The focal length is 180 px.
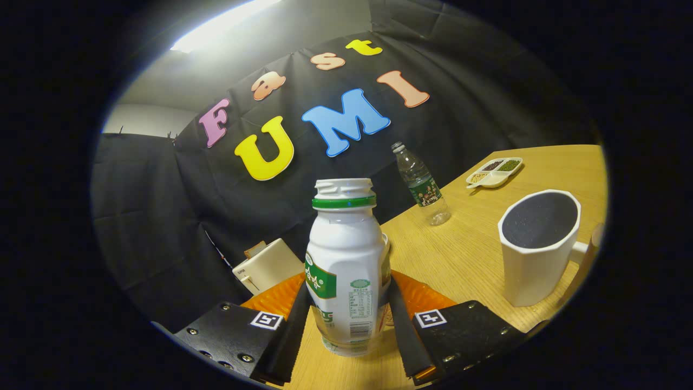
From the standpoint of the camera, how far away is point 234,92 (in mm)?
762

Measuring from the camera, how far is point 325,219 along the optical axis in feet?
0.315

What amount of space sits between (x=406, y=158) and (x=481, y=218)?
21.7 centimetres

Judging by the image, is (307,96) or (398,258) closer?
(398,258)

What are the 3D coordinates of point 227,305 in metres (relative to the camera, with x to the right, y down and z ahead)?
(-0.066, 0.063, 0.060)

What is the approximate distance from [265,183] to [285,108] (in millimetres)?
467

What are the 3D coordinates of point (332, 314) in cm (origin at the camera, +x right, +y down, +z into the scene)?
(-1.2, 8.3, 9.1)

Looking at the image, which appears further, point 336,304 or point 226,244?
point 226,244

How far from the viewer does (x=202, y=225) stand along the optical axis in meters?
0.714

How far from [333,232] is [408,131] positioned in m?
0.792

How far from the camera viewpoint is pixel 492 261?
0.165m

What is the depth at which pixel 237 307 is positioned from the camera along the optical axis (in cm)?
6.2

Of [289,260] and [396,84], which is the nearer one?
[289,260]

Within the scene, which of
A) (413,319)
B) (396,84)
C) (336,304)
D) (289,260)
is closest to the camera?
(413,319)

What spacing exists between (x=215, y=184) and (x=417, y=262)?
1.028 m

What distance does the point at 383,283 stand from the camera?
0.099 meters

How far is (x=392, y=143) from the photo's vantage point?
0.745m

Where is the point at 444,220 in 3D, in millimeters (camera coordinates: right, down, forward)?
(214, 49, 364)

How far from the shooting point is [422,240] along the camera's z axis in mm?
350

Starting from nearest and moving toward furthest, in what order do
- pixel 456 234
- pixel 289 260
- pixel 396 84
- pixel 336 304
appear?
1. pixel 336 304
2. pixel 456 234
3. pixel 289 260
4. pixel 396 84

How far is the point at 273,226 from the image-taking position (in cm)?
79.2

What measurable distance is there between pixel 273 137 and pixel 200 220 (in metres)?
0.673

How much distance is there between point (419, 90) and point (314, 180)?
0.738 meters
